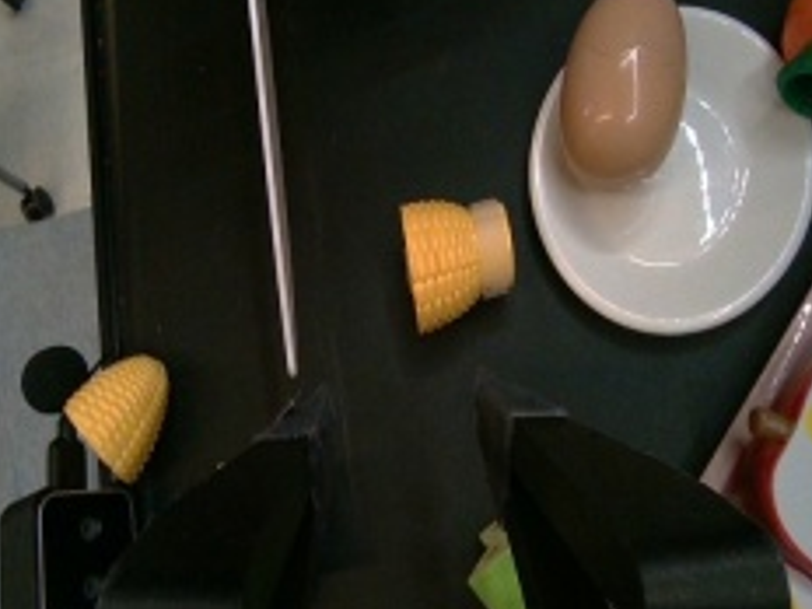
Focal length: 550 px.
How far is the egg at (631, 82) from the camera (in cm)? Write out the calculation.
True size ~ 4.2 cm
Edge pixels: (561, 82), (684, 82)
Size in the image = 684 - 561 = 123 px
Distance from the camera = focal length * true size / size in the image = 550 * 4.2 / 123 = 18.8 cm
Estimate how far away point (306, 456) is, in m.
0.110
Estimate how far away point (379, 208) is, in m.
0.254
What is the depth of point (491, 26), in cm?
25.1
